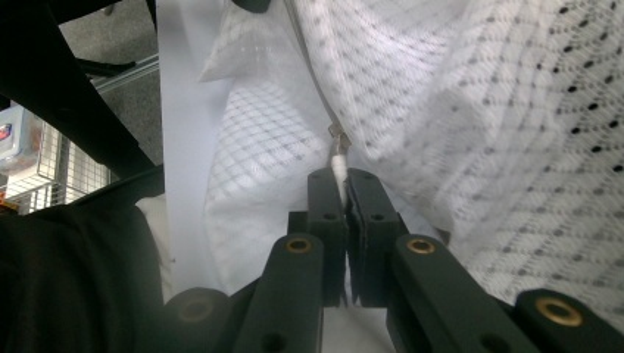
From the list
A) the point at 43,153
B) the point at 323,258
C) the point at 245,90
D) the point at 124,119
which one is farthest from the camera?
the point at 124,119

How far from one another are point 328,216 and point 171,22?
24.0 cm

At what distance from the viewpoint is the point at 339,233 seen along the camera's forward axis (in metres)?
0.08

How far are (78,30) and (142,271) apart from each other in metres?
1.78

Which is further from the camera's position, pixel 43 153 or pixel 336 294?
pixel 43 153

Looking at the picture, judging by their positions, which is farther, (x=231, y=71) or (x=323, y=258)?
(x=231, y=71)

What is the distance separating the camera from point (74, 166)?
98.8cm

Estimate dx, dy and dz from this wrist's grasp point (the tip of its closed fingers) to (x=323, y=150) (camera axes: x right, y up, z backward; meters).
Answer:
(-0.005, 0.018, -0.005)

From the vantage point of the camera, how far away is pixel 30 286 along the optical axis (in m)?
0.23

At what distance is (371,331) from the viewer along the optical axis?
0.13 meters

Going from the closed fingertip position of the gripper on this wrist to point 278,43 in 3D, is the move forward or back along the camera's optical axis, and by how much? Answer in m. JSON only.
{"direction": "forward", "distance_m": 0.047}

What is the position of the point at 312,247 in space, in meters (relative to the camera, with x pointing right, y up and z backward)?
(0.000, -0.015, -0.070)

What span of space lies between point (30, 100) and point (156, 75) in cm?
105.7

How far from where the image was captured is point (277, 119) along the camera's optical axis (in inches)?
5.23

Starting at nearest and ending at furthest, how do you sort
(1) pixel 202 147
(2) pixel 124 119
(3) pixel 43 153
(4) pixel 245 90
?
(4) pixel 245 90, (1) pixel 202 147, (3) pixel 43 153, (2) pixel 124 119

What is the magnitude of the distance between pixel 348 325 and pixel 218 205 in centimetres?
7.1

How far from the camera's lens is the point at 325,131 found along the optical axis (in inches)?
4.67

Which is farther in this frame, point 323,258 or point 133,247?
point 133,247

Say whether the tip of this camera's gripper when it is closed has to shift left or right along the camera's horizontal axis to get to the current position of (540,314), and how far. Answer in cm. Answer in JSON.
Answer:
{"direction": "right", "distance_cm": 2.9}

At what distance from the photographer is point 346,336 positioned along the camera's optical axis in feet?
0.42

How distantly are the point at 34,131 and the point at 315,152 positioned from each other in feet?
3.78

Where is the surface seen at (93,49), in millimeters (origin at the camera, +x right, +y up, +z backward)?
(-990, 583, -1442)

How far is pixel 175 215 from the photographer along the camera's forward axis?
175mm

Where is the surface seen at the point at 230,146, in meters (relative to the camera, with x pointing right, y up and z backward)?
(-0.033, 0.013, -0.131)

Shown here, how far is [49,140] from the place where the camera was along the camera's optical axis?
0.95 meters

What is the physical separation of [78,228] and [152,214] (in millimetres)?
59

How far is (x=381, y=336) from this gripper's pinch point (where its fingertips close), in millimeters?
57
